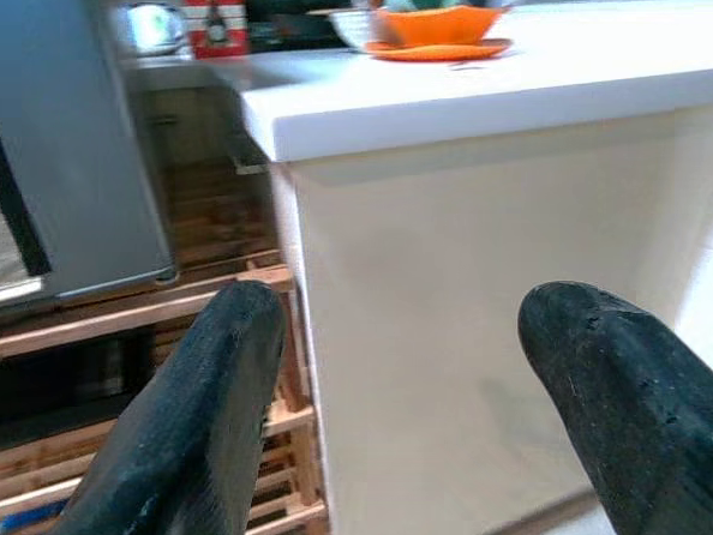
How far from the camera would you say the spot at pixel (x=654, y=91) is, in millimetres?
462
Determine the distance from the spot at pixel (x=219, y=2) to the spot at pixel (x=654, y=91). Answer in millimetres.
750
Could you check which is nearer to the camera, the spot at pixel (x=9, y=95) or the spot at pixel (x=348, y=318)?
spot at pixel (x=9, y=95)
